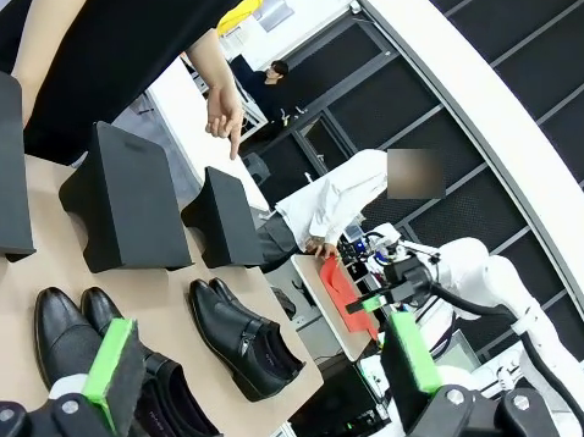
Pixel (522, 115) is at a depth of 3897 mm.
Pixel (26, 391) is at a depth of 397 mm.
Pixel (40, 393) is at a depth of 413 mm.
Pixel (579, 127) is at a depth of 3624 mm.
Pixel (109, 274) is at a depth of 660 mm.
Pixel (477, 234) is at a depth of 4270 mm.
